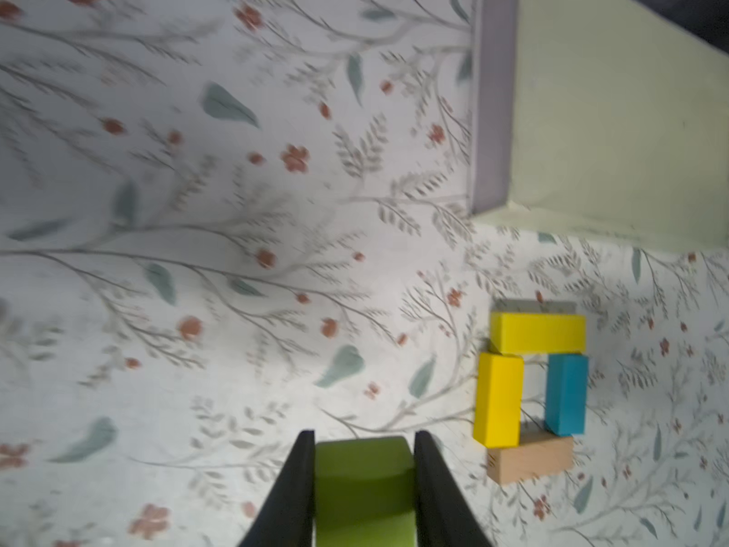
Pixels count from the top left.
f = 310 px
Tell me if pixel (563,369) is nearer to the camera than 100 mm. No
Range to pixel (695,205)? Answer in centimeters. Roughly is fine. 27 cm
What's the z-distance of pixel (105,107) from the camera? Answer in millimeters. 156 mm
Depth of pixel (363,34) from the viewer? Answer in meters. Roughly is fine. 0.21 m
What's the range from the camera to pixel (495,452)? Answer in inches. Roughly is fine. 9 in
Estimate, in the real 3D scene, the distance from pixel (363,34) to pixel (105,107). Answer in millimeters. 159 mm
